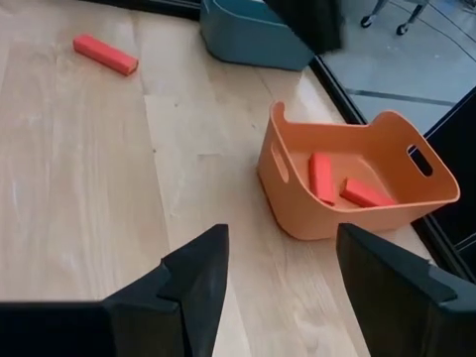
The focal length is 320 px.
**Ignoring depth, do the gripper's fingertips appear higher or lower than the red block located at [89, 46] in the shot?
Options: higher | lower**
lower

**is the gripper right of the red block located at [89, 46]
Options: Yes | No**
Yes

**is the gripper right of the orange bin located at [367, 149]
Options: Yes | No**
No

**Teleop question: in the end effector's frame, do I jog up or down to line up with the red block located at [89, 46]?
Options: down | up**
up

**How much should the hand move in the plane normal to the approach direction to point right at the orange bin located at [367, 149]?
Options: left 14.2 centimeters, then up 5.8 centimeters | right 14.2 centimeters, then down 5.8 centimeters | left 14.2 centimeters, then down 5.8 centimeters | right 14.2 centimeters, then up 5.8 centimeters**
right 14.2 centimeters, then down 5.8 centimeters

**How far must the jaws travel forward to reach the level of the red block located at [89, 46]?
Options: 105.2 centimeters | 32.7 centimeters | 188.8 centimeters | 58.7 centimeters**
32.7 centimeters

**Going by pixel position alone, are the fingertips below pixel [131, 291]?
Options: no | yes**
no

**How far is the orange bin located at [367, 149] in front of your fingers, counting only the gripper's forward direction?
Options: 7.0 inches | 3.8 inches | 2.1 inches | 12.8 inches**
12.8 inches

